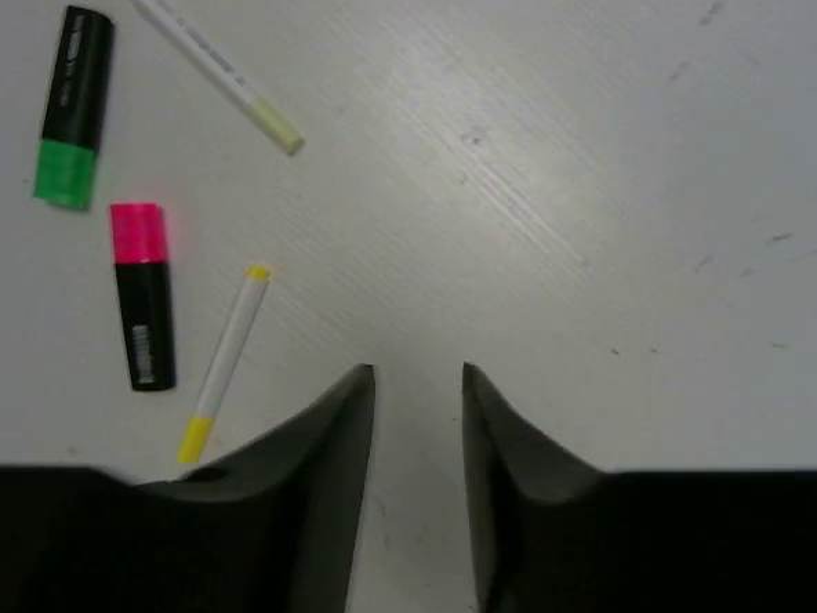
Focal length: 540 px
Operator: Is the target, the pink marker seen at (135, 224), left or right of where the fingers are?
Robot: My answer: left.
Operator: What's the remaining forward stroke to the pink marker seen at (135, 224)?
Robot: 140 mm.
